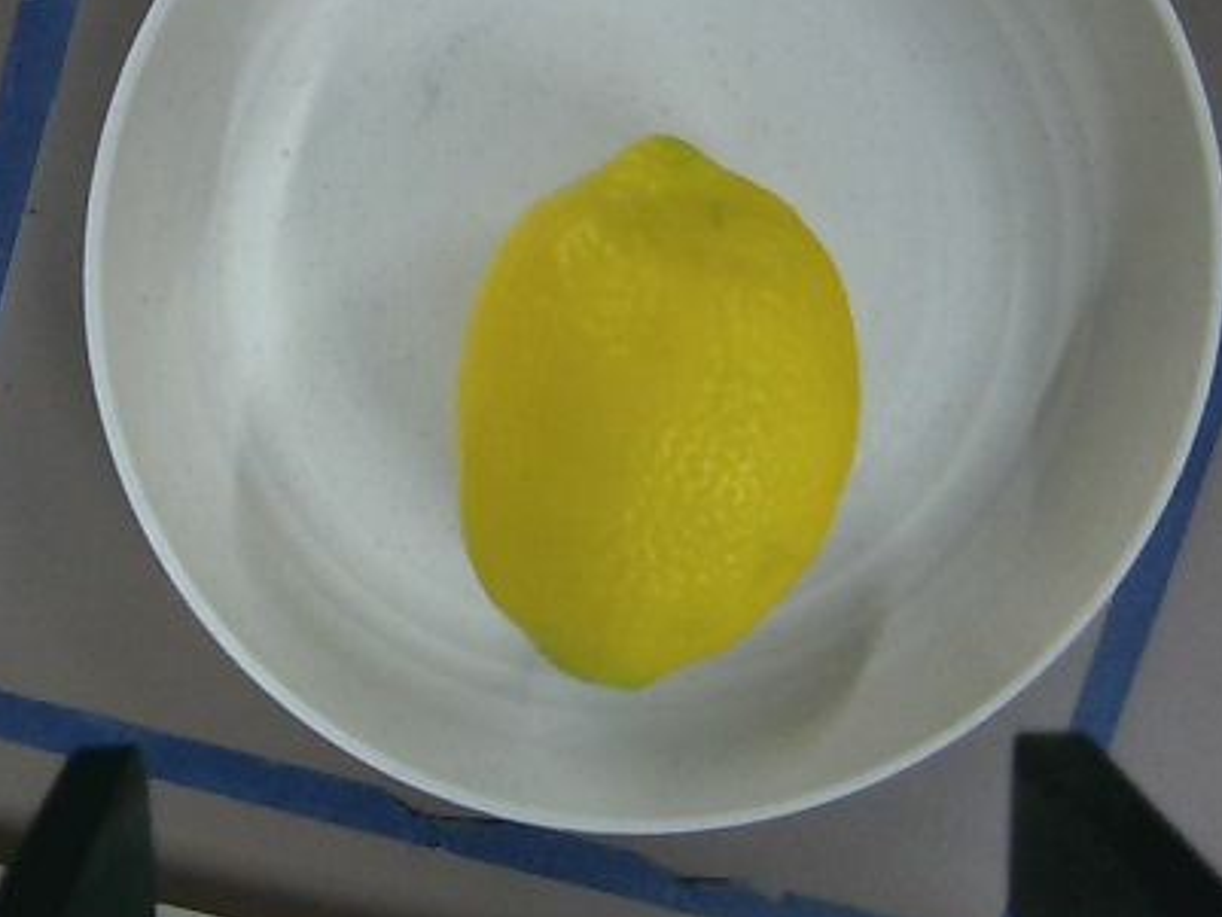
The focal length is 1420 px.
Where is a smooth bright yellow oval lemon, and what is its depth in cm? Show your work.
Pixel: (662, 412)
Endpoints: (524, 629), (776, 198)
Apparent size = sqrt((776 - 524)**2 + (629 - 198)**2) = 499 px
Physical size ~ 7.9 cm
Depth = focal length * physical size / apparent size = 1420 * 7.9 / 499 = 22.5 cm
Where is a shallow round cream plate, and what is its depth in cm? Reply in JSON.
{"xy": [278, 47], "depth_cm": 25.3}
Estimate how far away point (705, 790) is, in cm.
26.2
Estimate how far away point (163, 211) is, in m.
0.248
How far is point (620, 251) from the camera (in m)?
0.213
